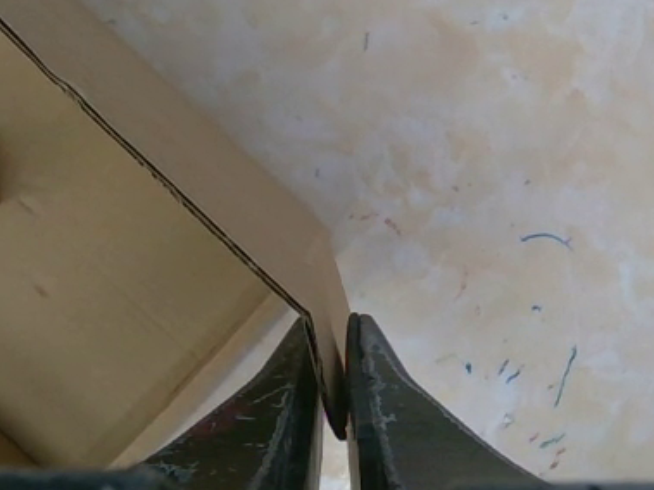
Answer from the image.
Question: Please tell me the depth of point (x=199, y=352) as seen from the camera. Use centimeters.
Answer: 28.2 cm from the camera.

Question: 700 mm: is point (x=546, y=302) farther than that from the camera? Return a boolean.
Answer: false

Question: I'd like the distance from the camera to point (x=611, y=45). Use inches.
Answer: The camera is 11.5 in from point (x=611, y=45).

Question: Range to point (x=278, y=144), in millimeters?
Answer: The camera is 286 mm from point (x=278, y=144).

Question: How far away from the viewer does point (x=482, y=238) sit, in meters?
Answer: Around 0.289 m.

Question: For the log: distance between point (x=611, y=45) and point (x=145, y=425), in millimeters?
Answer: It comes to 233 mm.

